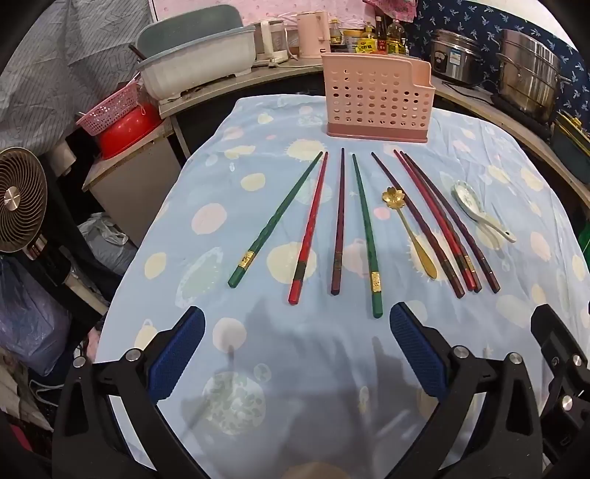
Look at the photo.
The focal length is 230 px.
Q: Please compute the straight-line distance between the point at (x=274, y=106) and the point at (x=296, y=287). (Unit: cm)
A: About 43.3 cm.
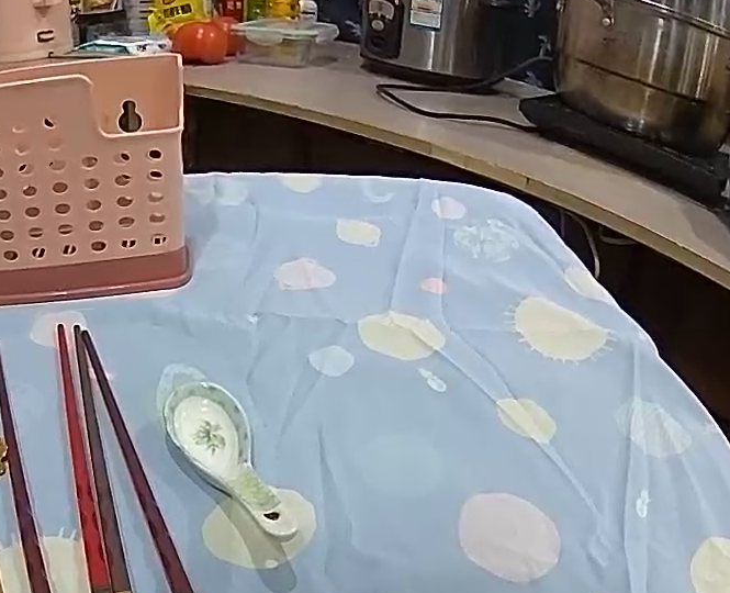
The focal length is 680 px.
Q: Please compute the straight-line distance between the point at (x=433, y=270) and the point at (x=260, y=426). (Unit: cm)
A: About 20.7 cm.
